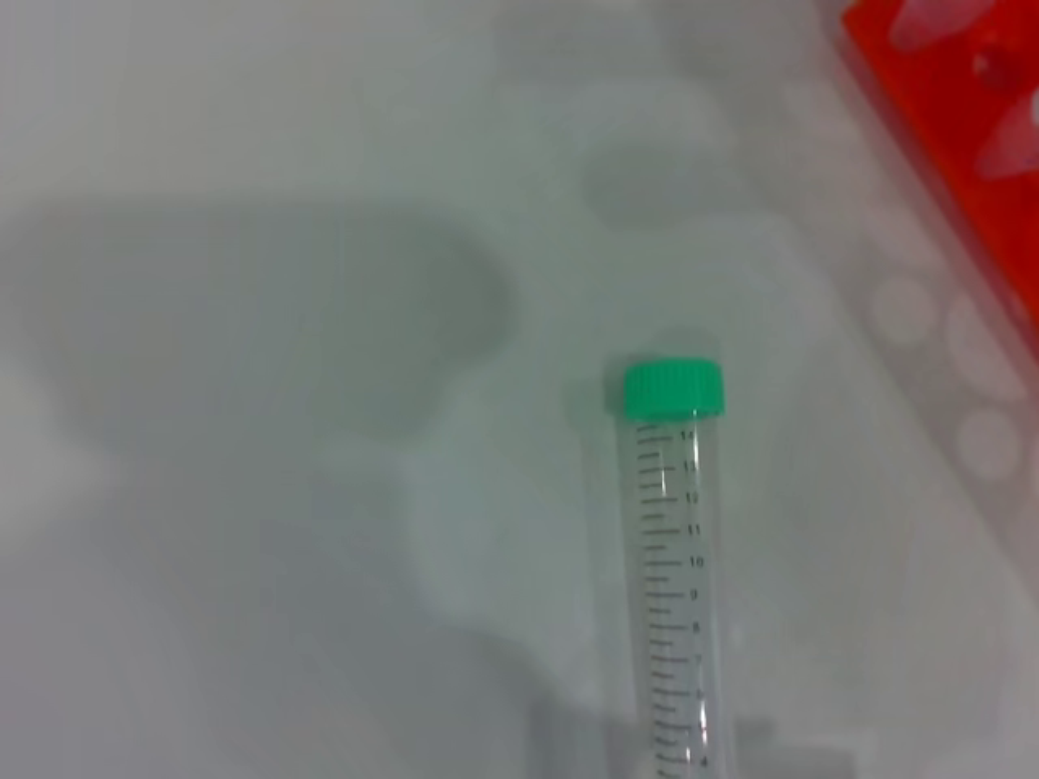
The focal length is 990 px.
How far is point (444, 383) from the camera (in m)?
0.212
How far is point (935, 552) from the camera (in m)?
0.229
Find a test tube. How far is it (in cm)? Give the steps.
Position in the image: (672, 396)
Opposite edges: (630, 570), (718, 568)
Size in pixels = √((718 − 630)² + (570 − 568)²) = 88 px
Actual size ≈ 1.9 cm
Distance = focal length × actual size ÷ size in pixels = 990 × 1.9 ÷ 88 = 21.4 cm
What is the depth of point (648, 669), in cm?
21.0
